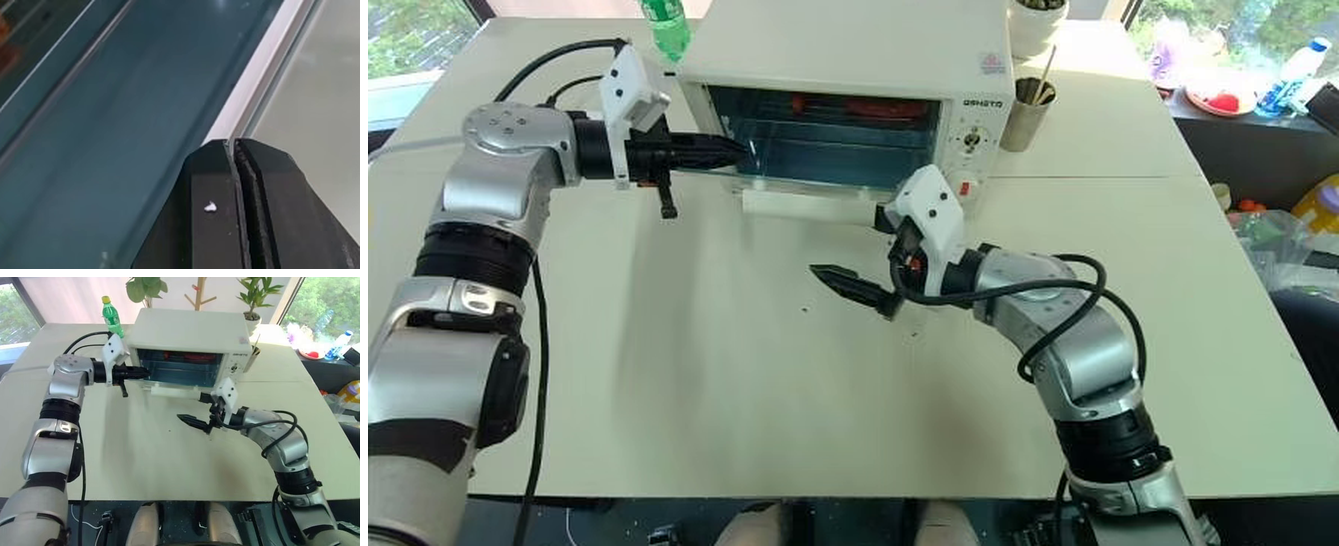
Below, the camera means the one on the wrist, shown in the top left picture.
Depth order question: does the surface at 144,164 come after the surface at 189,174 going away from the camera? Yes.
Depth order question: does the surface at 214,72 come after the surface at 124,196 going away from the camera? Yes.
Can you tell how far the surface at 261,78 is from the camera, in centimeters? Leave out the unit. 24.6
dist the surface at 144,164 to the surface at 309,6, in centimeters? Leave out the unit. 12.2
Taking depth into account, what's the distance between the surface at 155,81 and the surface at 261,78, in centimeters? Leave out the unit. 6.3
Need depth of the surface at 309,6 from the camera. (Unit: centimeters) Leave out the unit. 27.5
